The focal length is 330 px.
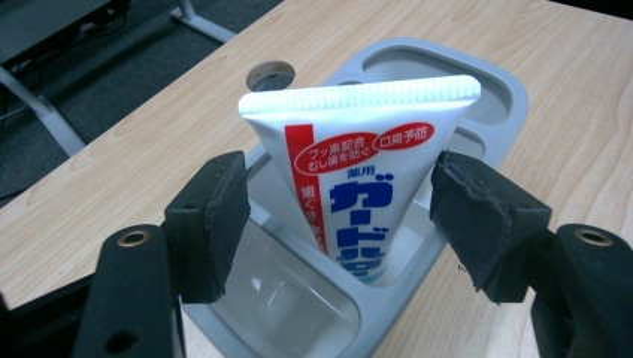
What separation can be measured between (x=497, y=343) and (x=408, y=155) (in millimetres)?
157

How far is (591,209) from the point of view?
217mm

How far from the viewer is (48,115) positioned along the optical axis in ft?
4.096

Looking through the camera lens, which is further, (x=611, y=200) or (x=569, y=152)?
(x=569, y=152)

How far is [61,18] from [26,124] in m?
0.442

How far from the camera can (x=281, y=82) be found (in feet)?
1.074

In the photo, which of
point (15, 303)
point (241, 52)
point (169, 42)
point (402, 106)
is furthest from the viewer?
point (169, 42)

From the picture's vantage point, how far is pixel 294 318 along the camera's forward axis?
0.194 meters

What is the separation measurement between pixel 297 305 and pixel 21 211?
0.254 m

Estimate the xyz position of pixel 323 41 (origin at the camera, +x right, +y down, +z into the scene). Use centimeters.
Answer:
(0.7, -15.0, 34.9)

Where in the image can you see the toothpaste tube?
(359, 185)

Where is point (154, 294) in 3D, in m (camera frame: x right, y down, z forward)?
(-0.028, 0.020, 0.056)

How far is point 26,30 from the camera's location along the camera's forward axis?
115.6cm

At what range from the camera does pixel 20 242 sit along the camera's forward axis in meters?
0.256

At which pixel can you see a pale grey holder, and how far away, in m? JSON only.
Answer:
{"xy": [418, 261], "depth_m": 0.099}

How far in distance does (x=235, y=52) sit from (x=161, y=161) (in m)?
0.151

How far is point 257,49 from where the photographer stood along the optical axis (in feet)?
1.163

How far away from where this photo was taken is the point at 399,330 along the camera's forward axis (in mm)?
191
